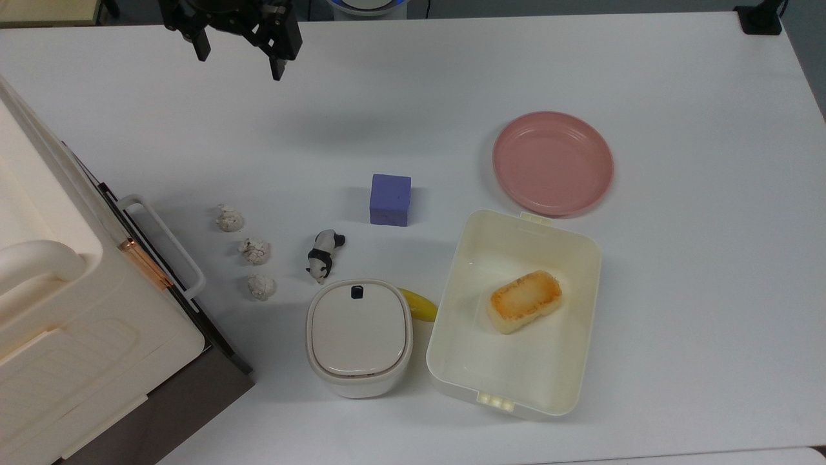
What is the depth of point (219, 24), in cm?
62.4
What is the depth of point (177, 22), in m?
0.64
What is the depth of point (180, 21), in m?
0.65
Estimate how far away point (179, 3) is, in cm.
63.2
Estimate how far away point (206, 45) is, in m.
0.69
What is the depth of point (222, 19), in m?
0.61
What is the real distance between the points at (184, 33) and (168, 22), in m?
0.02
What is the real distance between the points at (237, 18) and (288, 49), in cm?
6.0
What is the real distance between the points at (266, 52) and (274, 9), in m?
0.06
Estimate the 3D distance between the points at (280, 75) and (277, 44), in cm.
4.2
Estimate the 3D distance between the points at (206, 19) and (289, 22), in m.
0.09
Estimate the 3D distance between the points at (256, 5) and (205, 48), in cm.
12.3
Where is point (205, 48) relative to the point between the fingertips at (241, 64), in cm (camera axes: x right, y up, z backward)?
-4.1, 1.6, 0.8
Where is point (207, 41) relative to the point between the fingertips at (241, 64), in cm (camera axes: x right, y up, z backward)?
-3.8, 2.5, 0.8
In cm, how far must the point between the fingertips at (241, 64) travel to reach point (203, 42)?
4.8
